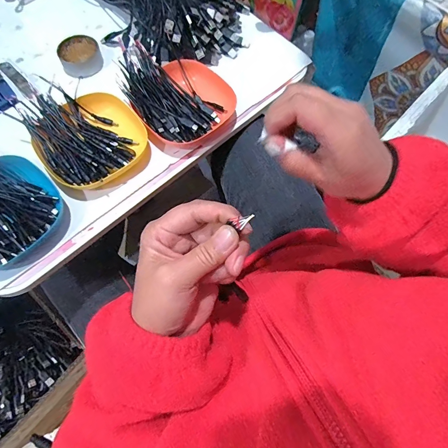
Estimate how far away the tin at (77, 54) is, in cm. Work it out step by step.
Edges: (57, 56), (102, 56)
Actual span ≈ 7.2 cm
Apparent span = 102 − 57 = 45 px
Focal length ≈ 320 px
Depth = focal length × actual span ÷ apparent span = 320 × 7.2 ÷ 45 = 51.2 cm
